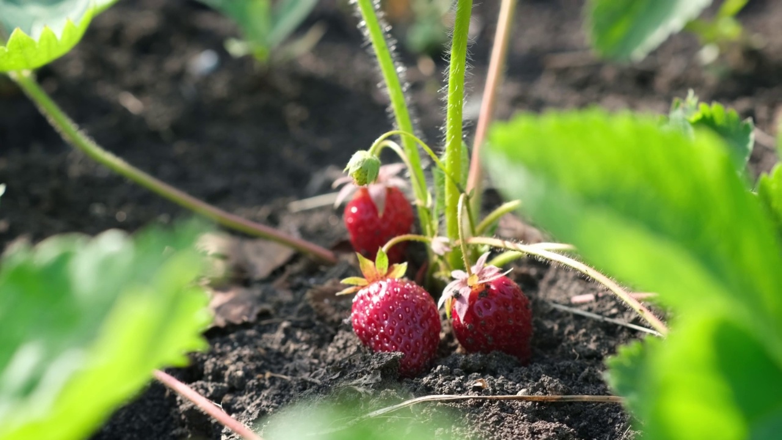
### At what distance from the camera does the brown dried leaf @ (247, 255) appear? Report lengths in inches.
Roughly 15.4 inches from the viewpoint.

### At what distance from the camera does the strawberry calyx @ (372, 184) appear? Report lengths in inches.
Roughly 13.5 inches from the viewpoint.

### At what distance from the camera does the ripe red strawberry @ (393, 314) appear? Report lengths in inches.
Roughly 11.9 inches from the viewpoint.

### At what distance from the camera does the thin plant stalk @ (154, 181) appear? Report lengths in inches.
Roughly 14.8 inches from the viewpoint.

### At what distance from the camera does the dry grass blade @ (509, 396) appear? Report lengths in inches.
Roughly 11.4 inches from the viewpoint.

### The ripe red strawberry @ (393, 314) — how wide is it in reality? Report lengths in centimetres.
2.2 centimetres

